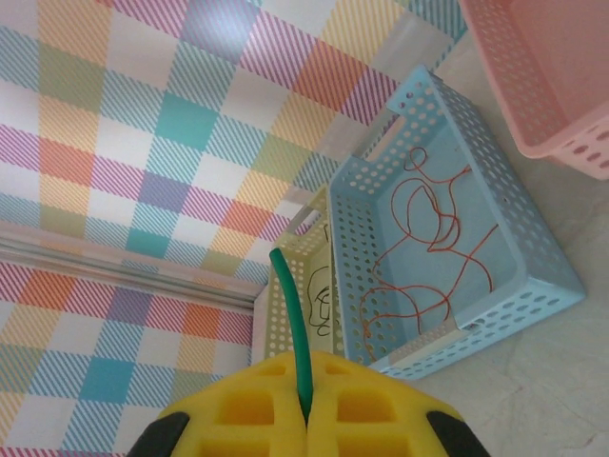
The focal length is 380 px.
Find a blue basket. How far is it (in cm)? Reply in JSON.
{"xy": [536, 283], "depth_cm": 24.3}
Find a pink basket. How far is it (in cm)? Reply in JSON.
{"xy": [542, 48], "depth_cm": 36.6}
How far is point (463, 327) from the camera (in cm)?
26.4
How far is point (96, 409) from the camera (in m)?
0.729
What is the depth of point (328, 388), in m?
0.072
